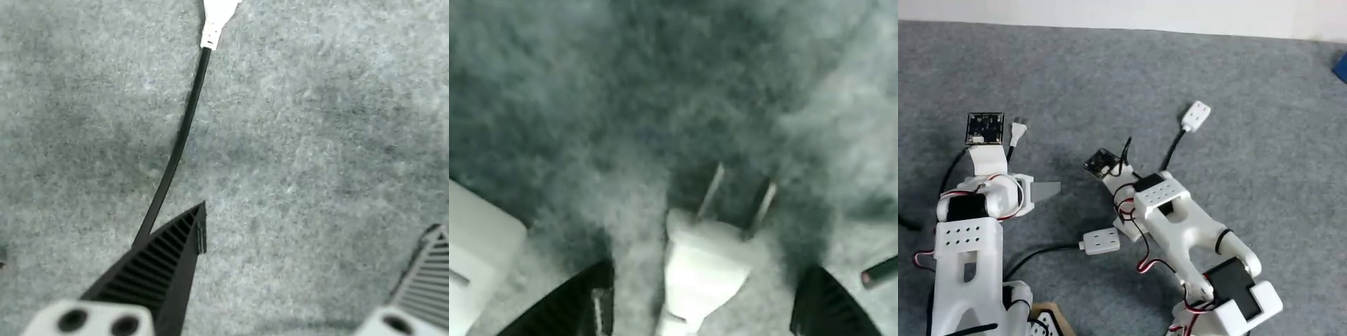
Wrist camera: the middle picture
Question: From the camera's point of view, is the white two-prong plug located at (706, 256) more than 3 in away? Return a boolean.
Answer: true

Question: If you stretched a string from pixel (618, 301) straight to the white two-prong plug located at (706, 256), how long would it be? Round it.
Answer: 1 in

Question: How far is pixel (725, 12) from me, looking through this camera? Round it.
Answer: 4 in

